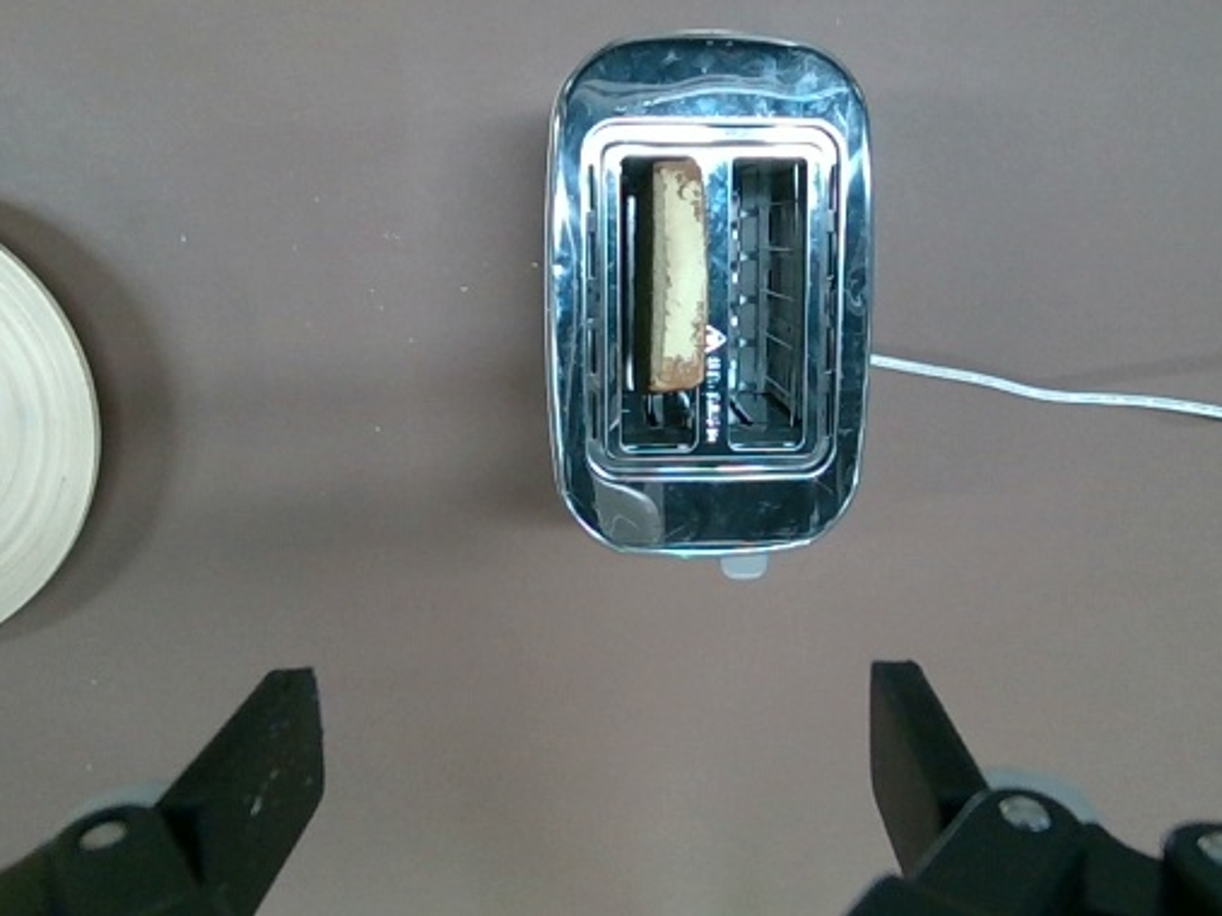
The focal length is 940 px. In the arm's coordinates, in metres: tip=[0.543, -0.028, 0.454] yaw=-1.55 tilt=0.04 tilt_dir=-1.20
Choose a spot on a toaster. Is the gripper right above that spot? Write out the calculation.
Toaster: at (709, 206)
Where the gripper would land: (609, 403)
Error right in the image: about 0.049 m
Error up in the image: about 0.094 m
Image right, in the arm's axes = (cos(yaw), sin(yaw)) = (cos(-1.55), sin(-1.55)) = (0.021, -1.000)
Image up, in the arm's axes = (-sin(yaw), cos(yaw)) = (1.000, 0.021)
Move = error right * image right + error up * image up = 0.049 * (0.021, -1.000) + 0.094 * (1.000, 0.021) = (0.095, -0.047) m
New position = tip + move = (0.543, -0.028) + (0.095, -0.047) = (0.638, -0.075) m
Length of the move = sqrt(0.095^2 + (-0.047)^2) = 0.106 m
Lined up (within 0.02 m)? 0.106 >= 0.02, so no
